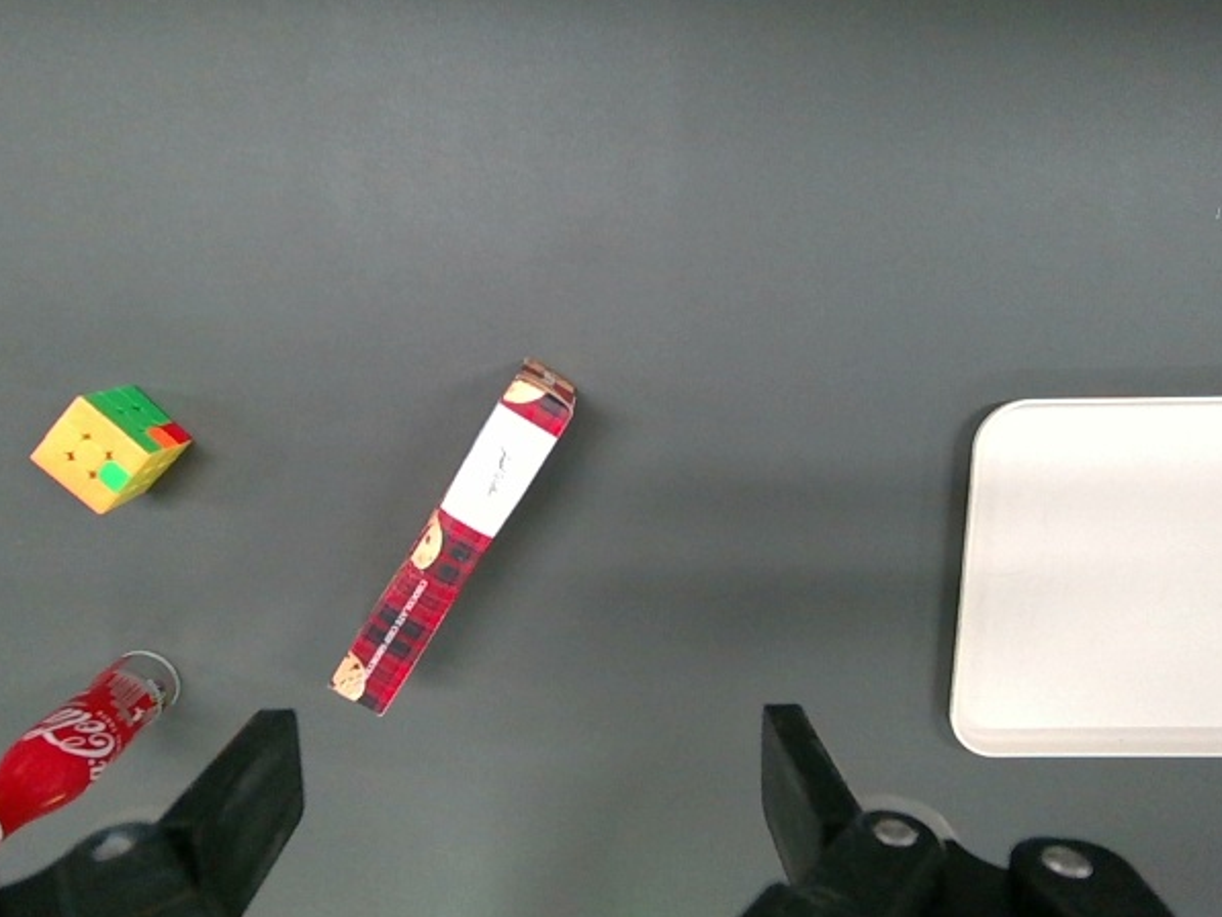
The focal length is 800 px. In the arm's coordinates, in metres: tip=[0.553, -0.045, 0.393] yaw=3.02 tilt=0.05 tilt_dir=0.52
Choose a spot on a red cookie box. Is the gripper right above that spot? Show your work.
Red cookie box: pixel (455, 537)
Where the gripper would land: (583, 422)
Gap right in the picture: about -0.073 m
Gap up in the picture: about -0.054 m
Picture right, in the arm's axes = (cos(yaw), sin(yaw)) = (cos(3.02), sin(3.02)) = (-0.993, 0.121)
Picture up, in the arm's axes = (-sin(yaw), cos(yaw)) = (-0.121, -0.993)
Move = gap right * picture right + gap up * picture up = -0.073 * (-0.993, 0.121) + (-0.054) * (-0.121, -0.993) = (0.079, 0.045) m
New position = tip + move = (0.553, -0.045) + (0.079, 0.045) = (0.632, 0.000) m
Length of the move = sqrt(0.079^2 + 0.045^2) = 0.091 m
Lined up (within 0.02 m)? 0.091 >= 0.02, so no
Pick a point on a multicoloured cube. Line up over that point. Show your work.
Multicoloured cube: pixel (111, 449)
Where the gripper would land: (583, 422)
Gap right in the picture: about -0.293 m
Gap up in the picture: about -0.006 m
Picture right, in the arm's axes = (cos(yaw), sin(yaw)) = (cos(3.02), sin(3.02)) = (-0.993, 0.121)
Picture up, in the arm's axes = (-sin(yaw), cos(yaw)) = (-0.121, -0.993)
Move = gap right * picture right + gap up * picture up = -0.293 * (-0.993, 0.121) + (-0.006) * (-0.121, -0.993) = (0.292, -0.029) m
New position = tip + move = (0.553, -0.045) + (0.292, -0.029) = (0.845, -0.074) m
Length of the move = sqrt(0.292^2 + (-0.029)^2) = 0.293 m
Lined up before the move (within 0.02 m)? 0.293 >= 0.02, so no
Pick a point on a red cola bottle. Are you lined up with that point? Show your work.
Red cola bottle: pixel (56, 744)
Where the gripper would land: (583, 422)
Gap right in the picture: about -0.310 m
Gap up in the picture: about -0.172 m
Picture right, in the arm's axes = (cos(yaw), sin(yaw)) = (cos(3.02), sin(3.02)) = (-0.993, 0.121)
Picture up, in the arm's axes = (-sin(yaw), cos(yaw)) = (-0.121, -0.993)
Move = gap right * picture right + gap up * picture up = -0.310 * (-0.993, 0.121) + (-0.172) * (-0.121, -0.993) = (0.329, 0.133) m
New position = tip + move = (0.553, -0.045) + (0.329, 0.133) = (0.882, 0.088) m
Length of the move = sqrt(0.329^2 + 0.133^2) = 0.355 m
Lined up (within 0.02 m)? 0.355 >= 0.02, so no
